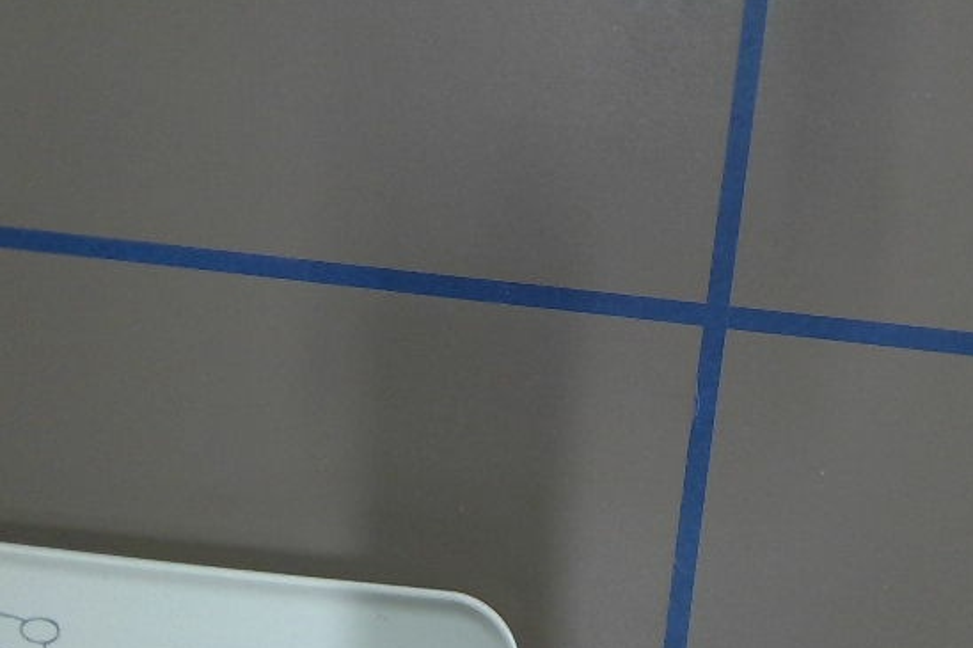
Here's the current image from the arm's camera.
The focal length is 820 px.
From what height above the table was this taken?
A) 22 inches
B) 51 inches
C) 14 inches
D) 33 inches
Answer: C
